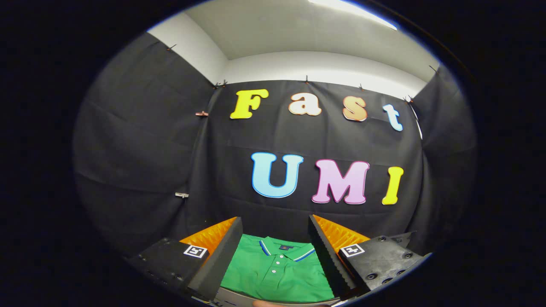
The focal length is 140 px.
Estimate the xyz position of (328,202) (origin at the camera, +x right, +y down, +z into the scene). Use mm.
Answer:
(313, 329, 754)

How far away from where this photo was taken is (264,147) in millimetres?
911

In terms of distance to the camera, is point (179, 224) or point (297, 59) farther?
point (297, 59)

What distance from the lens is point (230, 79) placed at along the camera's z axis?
1.211m

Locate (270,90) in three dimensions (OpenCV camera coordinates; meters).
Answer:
(-0.052, -0.620, 1.018)

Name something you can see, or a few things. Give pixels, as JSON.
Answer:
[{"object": "light strip", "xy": [354, 9]}, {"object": "green polo shirt", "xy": [277, 268]}]

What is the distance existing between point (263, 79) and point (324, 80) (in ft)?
1.840

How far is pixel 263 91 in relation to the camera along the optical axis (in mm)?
1027

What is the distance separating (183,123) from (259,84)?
0.748 meters

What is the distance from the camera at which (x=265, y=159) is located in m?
0.887

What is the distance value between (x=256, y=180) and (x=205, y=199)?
1.498ft

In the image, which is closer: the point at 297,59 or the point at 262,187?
the point at 262,187

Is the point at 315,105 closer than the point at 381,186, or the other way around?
the point at 381,186

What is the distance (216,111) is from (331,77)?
1.090 meters

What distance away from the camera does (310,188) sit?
2.611 ft

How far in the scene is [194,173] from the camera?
89.3cm

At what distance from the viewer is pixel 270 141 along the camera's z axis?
2.994 feet

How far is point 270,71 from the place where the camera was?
3.658ft
